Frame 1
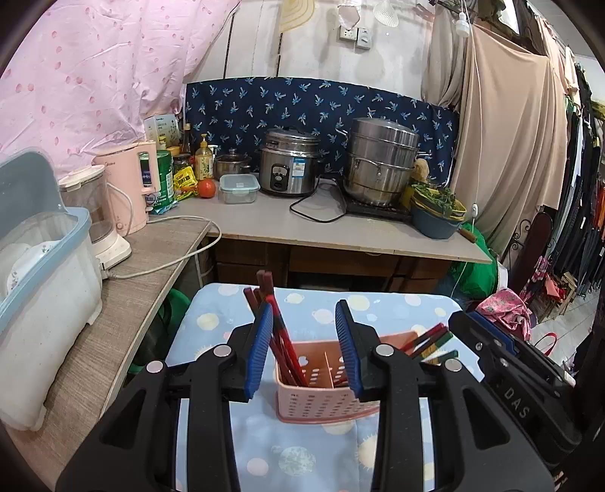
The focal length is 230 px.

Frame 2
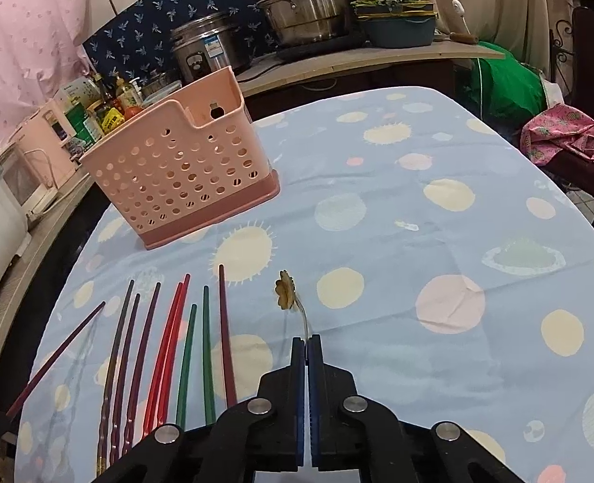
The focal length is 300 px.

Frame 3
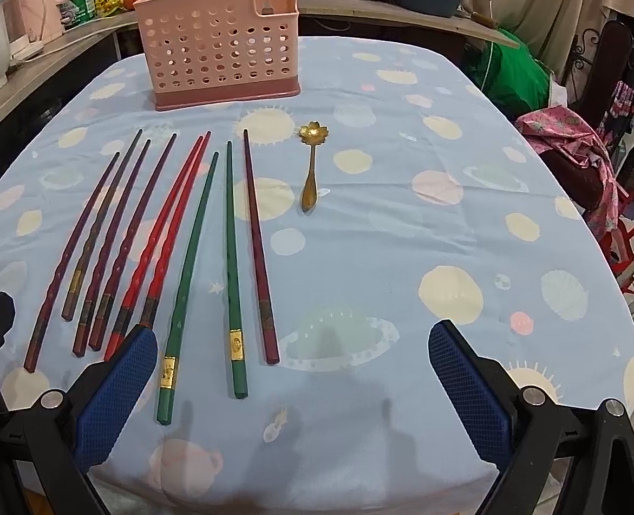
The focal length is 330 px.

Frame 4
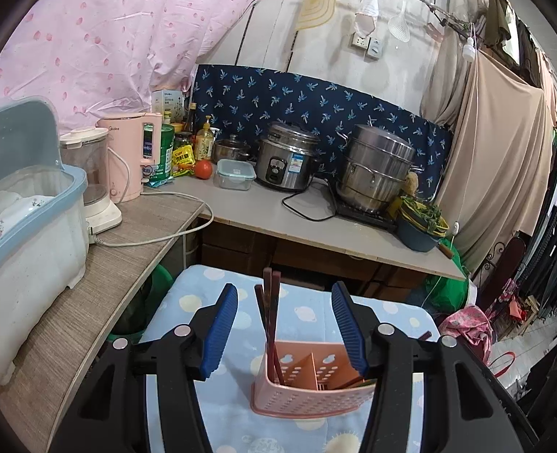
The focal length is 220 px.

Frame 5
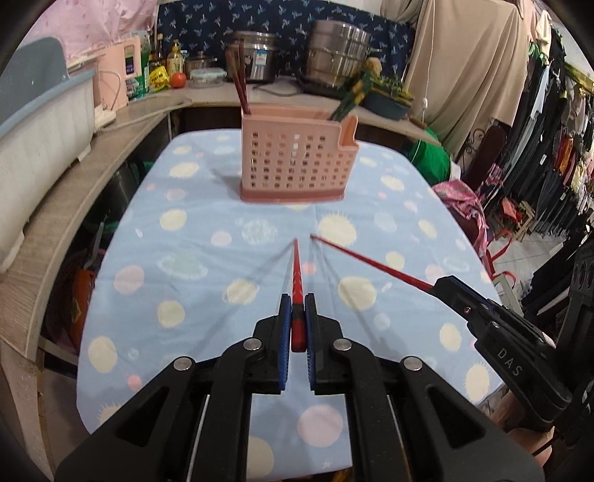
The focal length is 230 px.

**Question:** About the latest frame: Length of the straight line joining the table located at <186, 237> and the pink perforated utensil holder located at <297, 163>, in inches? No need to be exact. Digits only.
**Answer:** 8

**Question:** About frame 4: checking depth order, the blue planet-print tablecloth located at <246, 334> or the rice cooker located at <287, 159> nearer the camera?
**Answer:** blue planet-print tablecloth

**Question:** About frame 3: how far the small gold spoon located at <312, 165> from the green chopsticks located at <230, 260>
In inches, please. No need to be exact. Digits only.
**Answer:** 5

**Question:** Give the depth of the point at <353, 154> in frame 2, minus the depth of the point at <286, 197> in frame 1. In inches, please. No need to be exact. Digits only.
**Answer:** -23

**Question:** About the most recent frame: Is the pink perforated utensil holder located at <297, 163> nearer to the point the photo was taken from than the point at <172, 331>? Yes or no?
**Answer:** no

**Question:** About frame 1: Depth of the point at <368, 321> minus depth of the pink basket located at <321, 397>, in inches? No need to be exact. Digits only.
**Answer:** 10

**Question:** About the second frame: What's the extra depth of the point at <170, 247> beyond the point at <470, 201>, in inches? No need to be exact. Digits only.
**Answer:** 4

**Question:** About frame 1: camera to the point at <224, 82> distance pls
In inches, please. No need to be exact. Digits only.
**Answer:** 35

